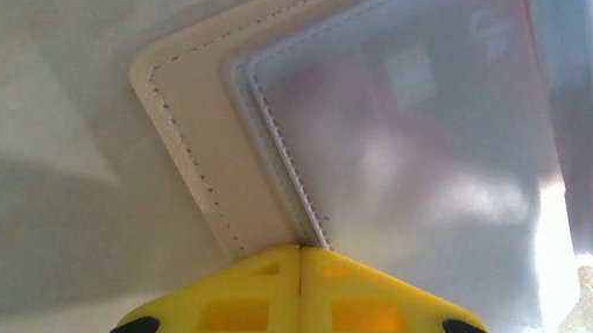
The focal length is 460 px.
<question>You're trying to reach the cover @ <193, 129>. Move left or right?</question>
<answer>I'm going with left.</answer>
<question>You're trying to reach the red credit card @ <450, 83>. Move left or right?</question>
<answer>I'm going with right.</answer>
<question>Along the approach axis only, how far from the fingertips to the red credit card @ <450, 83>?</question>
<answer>16 millimeters along the approach axis.</answer>
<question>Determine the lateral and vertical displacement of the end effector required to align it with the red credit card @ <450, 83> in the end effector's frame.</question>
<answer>Move the gripper 30 millimeters to the right and 35 millimeters up.</answer>
